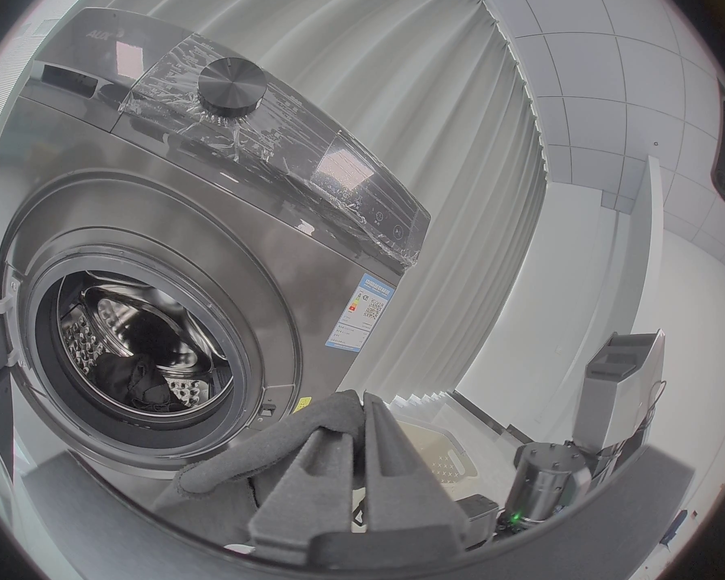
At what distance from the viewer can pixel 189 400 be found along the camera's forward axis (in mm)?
397

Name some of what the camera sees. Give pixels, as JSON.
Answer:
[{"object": "cloth", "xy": [266, 456]}]

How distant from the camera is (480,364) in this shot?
207.9cm

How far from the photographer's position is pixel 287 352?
0.251 meters

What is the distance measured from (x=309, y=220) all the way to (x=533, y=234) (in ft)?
8.947

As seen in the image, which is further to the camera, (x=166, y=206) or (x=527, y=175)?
(x=527, y=175)

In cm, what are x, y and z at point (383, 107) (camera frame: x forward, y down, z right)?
(58.7, -63.8, 7.8)

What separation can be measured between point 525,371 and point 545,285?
90.9cm

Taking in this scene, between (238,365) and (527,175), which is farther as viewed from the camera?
(527,175)

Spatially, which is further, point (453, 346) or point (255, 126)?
point (453, 346)

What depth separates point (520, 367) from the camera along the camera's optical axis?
1791 mm

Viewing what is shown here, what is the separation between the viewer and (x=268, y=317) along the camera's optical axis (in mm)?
223

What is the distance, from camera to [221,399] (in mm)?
285

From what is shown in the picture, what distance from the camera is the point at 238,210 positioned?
0.535ft

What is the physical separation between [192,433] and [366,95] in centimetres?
102.6

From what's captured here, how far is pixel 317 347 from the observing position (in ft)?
0.881

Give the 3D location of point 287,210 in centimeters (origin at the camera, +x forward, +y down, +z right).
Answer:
(18.6, -7.6, -7.1)

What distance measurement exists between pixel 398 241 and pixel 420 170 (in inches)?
26.86
